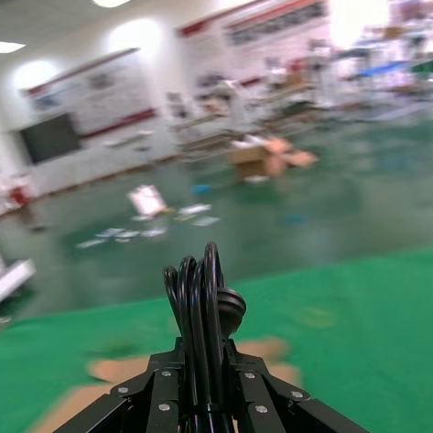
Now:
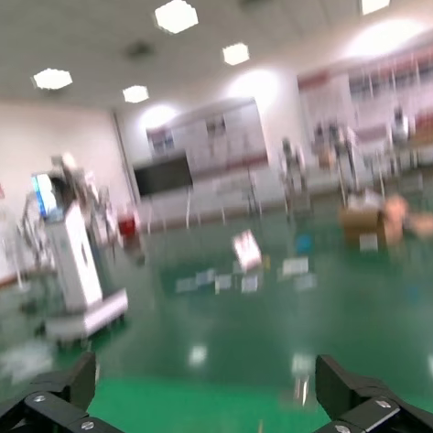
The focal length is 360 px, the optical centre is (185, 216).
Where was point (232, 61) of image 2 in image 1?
[107, 5]
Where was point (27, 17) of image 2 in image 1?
out of view
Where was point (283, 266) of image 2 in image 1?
[184, 212]
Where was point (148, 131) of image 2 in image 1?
[26, 90]
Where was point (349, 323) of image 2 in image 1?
[247, 250]
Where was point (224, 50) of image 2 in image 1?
out of view
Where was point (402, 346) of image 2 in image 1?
[291, 260]
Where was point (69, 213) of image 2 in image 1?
out of view
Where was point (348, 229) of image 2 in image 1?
[238, 170]
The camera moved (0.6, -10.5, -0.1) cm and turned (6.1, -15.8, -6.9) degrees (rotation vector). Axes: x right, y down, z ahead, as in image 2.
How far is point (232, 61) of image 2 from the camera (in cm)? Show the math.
Match in image 1: (107, 5)
Lens distortion: small
Without the rotation = (107, 5) rotated by (-6.1, 15.8, 6.9) degrees = (231, 54)
Shift in y = 54 − 61 = -7 px, too small to triangulate
Depth by eye ≈ 728.4 cm
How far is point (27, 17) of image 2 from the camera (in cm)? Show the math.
Match in image 1: out of view, so can't triangulate
Depth by eye ≈ 460.6 cm
